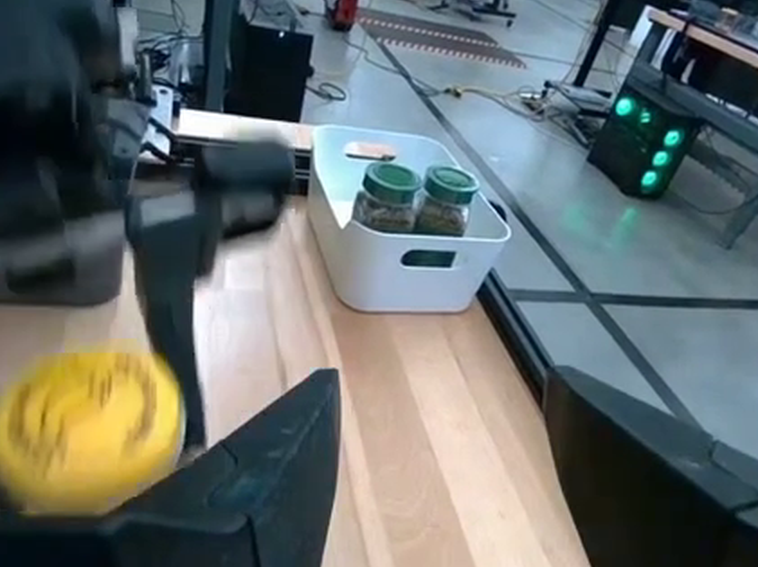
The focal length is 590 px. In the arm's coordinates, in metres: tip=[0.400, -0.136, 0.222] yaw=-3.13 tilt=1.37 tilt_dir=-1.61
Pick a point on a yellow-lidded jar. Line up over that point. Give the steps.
Yellow-lidded jar: pixel (87, 422)
Where the gripper would land: below the image
Error right in the image ≈ -0.077 m
Error up in the image ≈ 0.032 m
Image right, in the arm's axes = (cos(yaw), sin(yaw)) = (cos(-3.13), sin(-3.13)) = (-1.000, -0.012)
Image up, in the arm's axes = (-sin(yaw), cos(yaw)) = (0.012, -1.000)
Move = error right × image right + error up × image up = -0.077 × (-1.000, -0.012) + 0.032 × (0.012, -1.000) = (0.077, -0.031) m
New position = tip + move = (0.400, -0.136) + (0.077, -0.031) = (0.477, -0.167) m
Length of the move = √(0.077² + (-0.031)²) = 0.083 m
Lined up before moving (within 0.02 m)? 0.083 ≥ 0.02, so no
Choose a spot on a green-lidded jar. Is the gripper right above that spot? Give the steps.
Green-lidded jar: pixel (391, 184)
Where the gripper would land: below the image
Error right in the image ≈ 0.017 m
Error up in the image ≈ 0.336 m
Image right, in the arm's axes = (cos(yaw), sin(yaw)) = (cos(-3.13), sin(-3.13)) = (-1.000, -0.012)
Image up, in the arm's axes = (-sin(yaw), cos(yaw)) = (0.012, -1.000)
Move = error right × image right + error up × image up = 0.017 × (-1.000, -0.012) + 0.336 × (0.012, -1.000) = (-0.013, -0.336) m
New position = tip + move = (0.400, -0.136) + (-0.013, -0.336) = (0.387, -0.472) m
Length of the move = √((-0.013)² + (-0.336)²) = 0.336 m
Lined up (within 0.02 m)? 0.336 ≥ 0.02, so no
